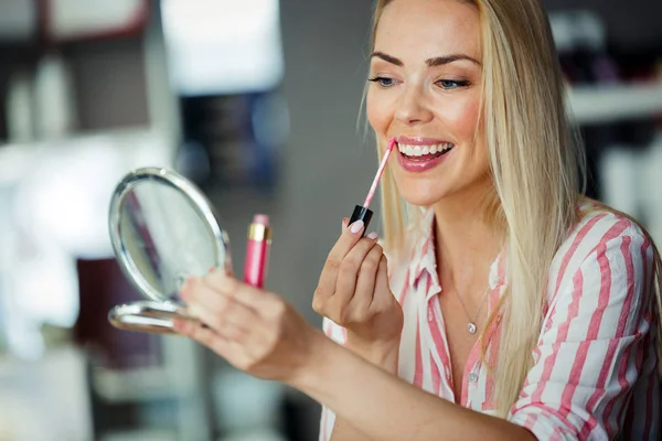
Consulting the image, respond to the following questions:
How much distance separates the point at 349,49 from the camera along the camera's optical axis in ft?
10.2

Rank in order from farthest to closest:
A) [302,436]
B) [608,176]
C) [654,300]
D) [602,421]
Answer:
[302,436] → [608,176] → [654,300] → [602,421]

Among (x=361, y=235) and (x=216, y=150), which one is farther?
(x=216, y=150)

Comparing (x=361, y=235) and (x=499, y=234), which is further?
(x=499, y=234)

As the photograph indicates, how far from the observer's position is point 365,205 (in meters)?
1.07

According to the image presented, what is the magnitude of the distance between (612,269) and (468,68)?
0.31 m

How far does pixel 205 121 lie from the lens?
10.6 ft

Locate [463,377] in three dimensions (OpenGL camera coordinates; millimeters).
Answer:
(176, -208, -1226)

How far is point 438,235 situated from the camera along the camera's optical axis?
1387mm

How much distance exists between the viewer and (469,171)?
1.23m

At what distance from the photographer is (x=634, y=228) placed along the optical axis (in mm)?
1133

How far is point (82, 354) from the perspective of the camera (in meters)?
3.15

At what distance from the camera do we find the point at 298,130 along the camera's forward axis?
3.13 m

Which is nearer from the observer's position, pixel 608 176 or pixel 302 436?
pixel 608 176

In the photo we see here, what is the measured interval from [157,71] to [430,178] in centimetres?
218

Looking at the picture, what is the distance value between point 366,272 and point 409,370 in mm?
324

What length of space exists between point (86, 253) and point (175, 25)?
0.85 m

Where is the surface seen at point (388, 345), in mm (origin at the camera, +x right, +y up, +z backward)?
(72, -155, -1149)

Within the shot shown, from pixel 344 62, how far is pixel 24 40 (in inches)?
45.2

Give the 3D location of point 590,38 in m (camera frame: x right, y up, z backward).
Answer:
(0.81, 0.57, -2.88)

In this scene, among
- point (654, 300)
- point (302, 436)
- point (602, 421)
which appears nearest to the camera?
point (602, 421)

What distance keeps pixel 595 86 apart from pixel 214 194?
4.37ft

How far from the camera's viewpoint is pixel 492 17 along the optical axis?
117 cm
